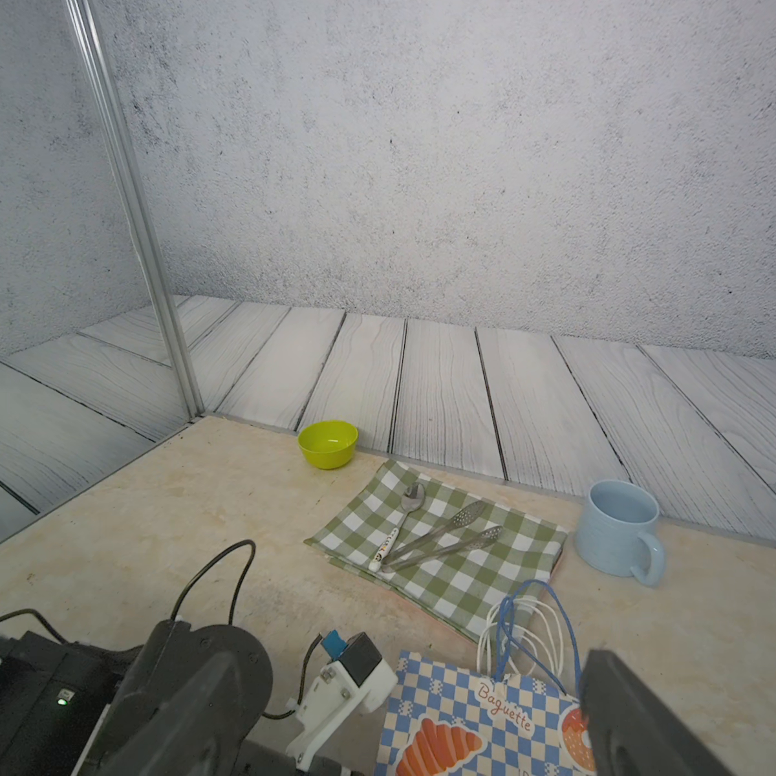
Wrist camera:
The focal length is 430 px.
How far should the jaws open to grab the shiny lime bowl (cm)? A rough figure will do. Write numbers in words. Ten centimetres.
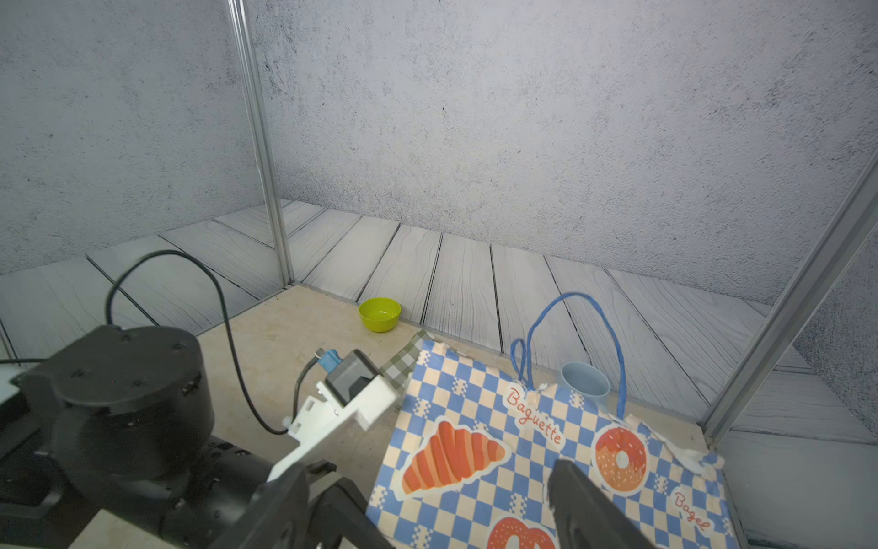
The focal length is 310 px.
How far should the jaws open to grab the lime plastic bowl (cm)? A rough figure will do. Write numbers in words. Ten centimetres.
